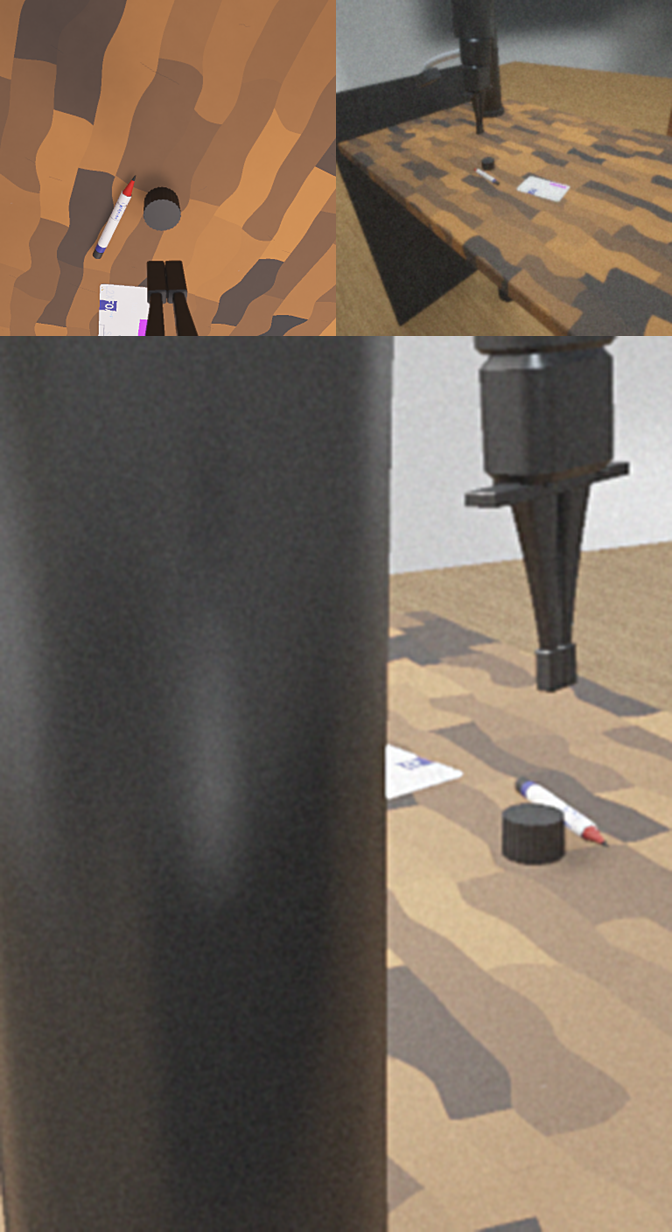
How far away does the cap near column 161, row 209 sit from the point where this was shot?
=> 7.4 in
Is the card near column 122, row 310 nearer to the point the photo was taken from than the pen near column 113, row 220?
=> no
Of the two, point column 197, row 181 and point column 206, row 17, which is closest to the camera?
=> point column 206, row 17
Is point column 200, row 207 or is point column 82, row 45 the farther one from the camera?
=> point column 200, row 207
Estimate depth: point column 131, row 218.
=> 8.4 in
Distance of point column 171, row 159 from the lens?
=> 7.6 in
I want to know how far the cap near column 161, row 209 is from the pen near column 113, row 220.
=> 1.7 in
